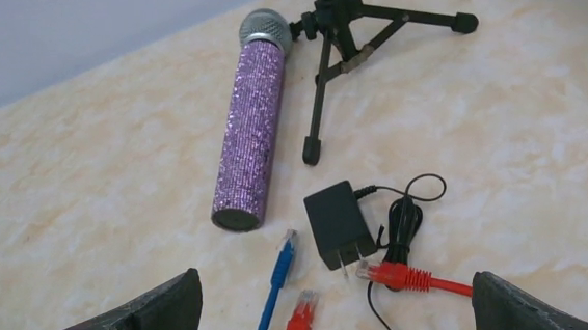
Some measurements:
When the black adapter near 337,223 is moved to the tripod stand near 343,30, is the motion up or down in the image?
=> Up
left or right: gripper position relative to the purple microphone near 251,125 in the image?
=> Right
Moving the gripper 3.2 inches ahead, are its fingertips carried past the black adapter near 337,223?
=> No
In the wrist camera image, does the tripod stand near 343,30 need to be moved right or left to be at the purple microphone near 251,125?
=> Left
